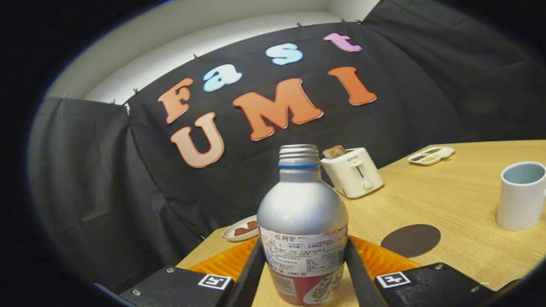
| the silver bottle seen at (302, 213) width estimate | 55 millimetres. |
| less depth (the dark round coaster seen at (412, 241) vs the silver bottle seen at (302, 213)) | The silver bottle. |
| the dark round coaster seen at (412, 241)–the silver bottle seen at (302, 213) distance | 239 millimetres. |
